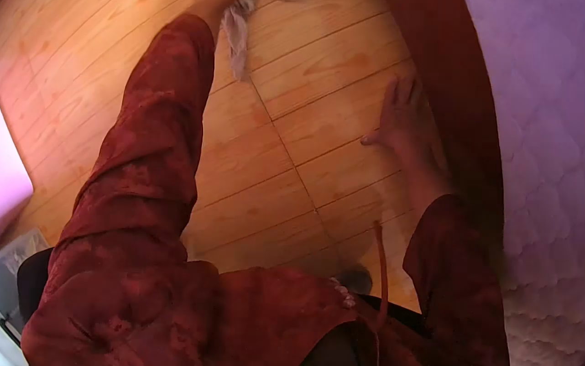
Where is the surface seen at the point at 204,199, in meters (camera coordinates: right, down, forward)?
(-0.186, 0.036, 0.577)

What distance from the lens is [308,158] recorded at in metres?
0.539

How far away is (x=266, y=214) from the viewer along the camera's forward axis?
57.5 centimetres

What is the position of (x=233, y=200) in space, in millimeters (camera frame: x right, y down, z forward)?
(-121, 38, 574)

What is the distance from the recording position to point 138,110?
0.191 metres

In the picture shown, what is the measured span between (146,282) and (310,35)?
480mm

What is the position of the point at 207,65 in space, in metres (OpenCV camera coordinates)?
(-0.092, -0.127, 0.275)

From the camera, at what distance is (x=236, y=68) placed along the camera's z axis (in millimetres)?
462

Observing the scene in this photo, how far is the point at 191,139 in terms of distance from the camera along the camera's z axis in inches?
9.40

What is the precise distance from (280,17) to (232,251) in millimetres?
487

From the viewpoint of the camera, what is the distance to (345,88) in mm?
507

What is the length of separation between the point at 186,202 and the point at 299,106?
0.347m

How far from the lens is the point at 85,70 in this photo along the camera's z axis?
447mm

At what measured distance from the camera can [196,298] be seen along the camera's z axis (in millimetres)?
155

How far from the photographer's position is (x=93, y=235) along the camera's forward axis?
0.147 metres
